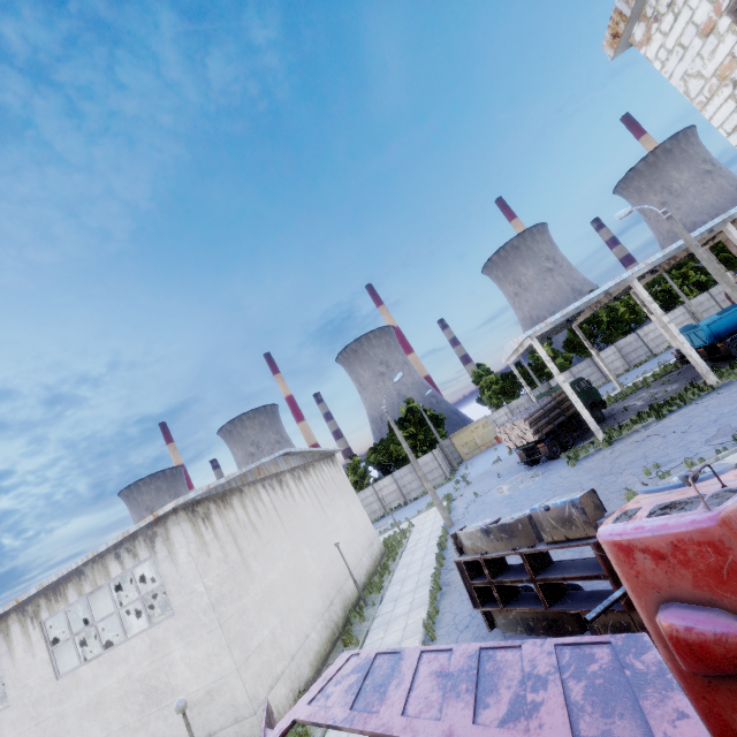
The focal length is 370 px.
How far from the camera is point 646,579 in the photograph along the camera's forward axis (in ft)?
17.5

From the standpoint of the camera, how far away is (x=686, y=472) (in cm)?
541

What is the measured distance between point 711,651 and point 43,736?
20126 mm

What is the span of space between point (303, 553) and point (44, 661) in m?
9.79

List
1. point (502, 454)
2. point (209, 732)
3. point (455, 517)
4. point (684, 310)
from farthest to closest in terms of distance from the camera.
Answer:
point (684, 310) → point (502, 454) → point (455, 517) → point (209, 732)

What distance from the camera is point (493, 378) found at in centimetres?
5756

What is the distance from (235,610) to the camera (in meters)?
12.6

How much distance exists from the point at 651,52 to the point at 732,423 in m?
15.1

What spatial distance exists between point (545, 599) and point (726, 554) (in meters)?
5.45

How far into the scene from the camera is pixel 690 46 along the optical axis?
698 cm

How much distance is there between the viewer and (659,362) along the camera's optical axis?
1476 inches

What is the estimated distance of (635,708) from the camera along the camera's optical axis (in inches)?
124

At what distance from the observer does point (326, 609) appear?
16.9 meters

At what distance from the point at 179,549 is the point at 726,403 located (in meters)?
24.8

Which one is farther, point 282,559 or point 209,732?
point 282,559

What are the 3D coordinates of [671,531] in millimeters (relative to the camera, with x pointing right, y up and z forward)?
(4149, -2228, 5039)

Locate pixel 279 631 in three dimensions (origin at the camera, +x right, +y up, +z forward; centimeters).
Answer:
(-333, -982, 1375)

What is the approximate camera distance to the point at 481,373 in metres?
65.2

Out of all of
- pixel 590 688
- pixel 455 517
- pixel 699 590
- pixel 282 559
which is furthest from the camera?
pixel 455 517

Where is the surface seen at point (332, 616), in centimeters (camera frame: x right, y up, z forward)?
(-167, -1146, 1702)

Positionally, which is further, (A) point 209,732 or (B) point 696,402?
(B) point 696,402

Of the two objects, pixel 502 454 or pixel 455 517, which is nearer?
pixel 455 517

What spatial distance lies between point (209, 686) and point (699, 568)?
13.7m
